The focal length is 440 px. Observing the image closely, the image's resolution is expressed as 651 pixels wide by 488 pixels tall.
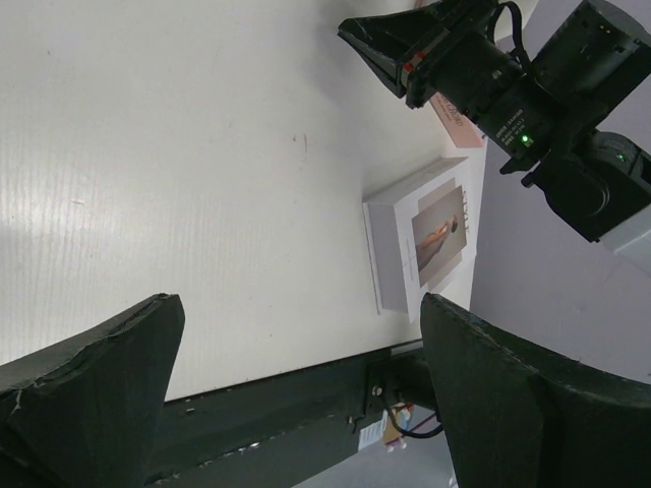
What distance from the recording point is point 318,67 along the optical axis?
0.450m

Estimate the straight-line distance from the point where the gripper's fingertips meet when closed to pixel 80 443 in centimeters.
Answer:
8.0

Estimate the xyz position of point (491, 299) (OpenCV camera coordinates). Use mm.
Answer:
(328, 110, 881)

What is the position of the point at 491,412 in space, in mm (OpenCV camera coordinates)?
(35, 35, 92)

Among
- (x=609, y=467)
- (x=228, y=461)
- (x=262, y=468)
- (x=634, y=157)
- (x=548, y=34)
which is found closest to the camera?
(x=609, y=467)

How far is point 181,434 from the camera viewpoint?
1.171ft

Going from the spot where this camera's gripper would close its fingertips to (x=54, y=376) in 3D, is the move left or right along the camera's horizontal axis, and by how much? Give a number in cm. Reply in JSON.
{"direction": "left", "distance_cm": 3.9}

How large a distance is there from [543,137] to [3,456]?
388 mm

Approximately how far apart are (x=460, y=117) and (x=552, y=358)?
0.604 meters

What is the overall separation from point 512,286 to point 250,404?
61.8 centimetres

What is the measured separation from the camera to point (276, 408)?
444 mm

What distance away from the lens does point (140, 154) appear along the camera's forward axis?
1.010 ft

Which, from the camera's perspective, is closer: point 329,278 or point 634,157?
point 634,157

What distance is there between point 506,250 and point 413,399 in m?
0.388

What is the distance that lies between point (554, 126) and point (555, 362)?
0.319m

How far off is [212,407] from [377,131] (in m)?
0.363

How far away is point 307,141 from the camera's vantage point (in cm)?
44.5

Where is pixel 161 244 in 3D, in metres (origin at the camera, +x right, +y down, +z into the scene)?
(-0.125, 0.000, 0.327)

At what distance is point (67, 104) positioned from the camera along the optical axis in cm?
26.6

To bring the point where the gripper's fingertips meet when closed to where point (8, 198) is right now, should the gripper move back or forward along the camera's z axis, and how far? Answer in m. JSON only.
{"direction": "forward", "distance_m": 0.096}

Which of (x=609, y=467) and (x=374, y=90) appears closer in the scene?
(x=609, y=467)

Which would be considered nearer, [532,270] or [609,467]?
[609,467]

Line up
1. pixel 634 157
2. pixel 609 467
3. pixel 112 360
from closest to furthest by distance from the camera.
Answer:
1. pixel 609 467
2. pixel 112 360
3. pixel 634 157

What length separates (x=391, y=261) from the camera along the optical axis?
53.7 cm

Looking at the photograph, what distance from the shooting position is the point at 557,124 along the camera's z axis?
1.153ft

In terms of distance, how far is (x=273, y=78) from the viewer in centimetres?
40.1

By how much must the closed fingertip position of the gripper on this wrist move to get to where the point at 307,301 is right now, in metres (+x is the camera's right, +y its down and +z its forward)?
(-0.010, 0.041, 0.318)
